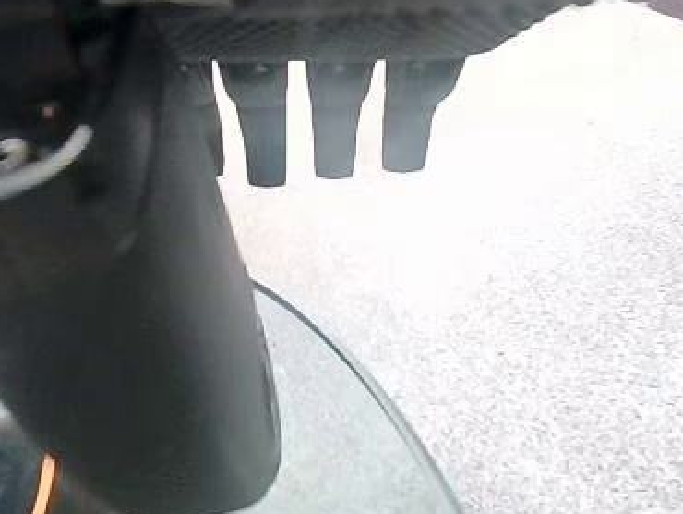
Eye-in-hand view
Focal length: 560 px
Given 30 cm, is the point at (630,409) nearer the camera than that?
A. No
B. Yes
A
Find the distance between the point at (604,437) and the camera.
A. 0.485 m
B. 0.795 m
A
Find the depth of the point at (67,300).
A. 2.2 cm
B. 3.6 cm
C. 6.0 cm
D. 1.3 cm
C
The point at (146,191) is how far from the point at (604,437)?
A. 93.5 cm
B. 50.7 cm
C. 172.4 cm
B
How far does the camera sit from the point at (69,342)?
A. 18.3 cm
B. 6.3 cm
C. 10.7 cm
B
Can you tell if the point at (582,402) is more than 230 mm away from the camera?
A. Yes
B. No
A
